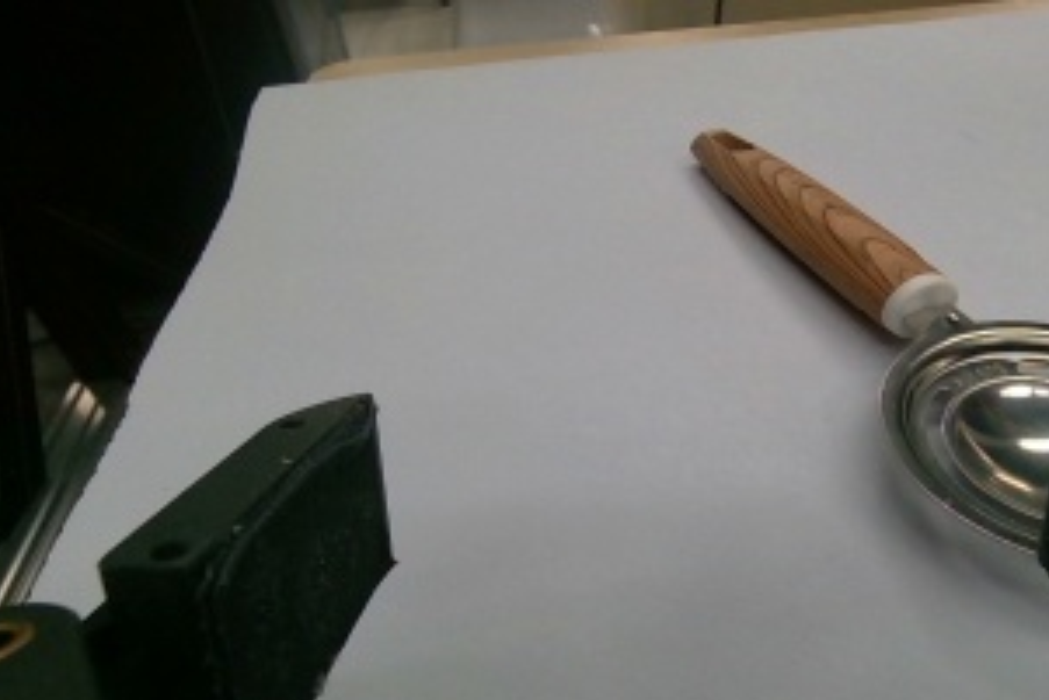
The breadth of the tapered wooden utensil handle is about 2 centimetres.
The tapered wooden utensil handle is at a depth of 20 centimetres.
Along the camera's viewing axis, the scoop is 17 centimetres out.
